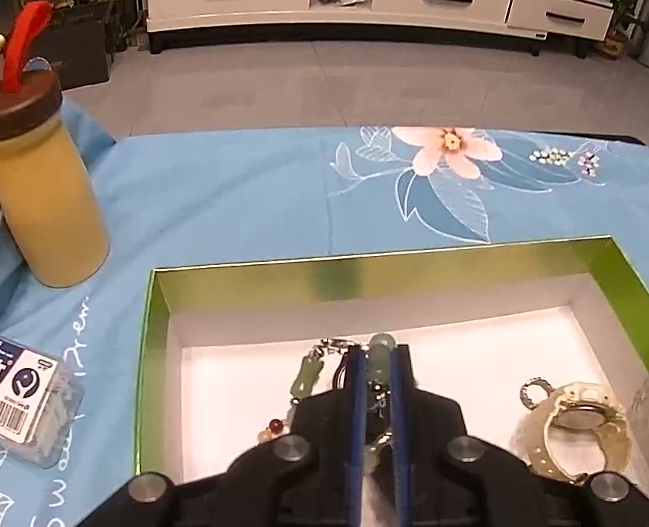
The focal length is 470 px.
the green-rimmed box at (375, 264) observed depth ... 9.4 in
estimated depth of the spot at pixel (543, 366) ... 10.8 in
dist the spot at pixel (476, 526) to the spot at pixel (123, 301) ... 11.0 in
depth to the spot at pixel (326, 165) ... 15.9 in
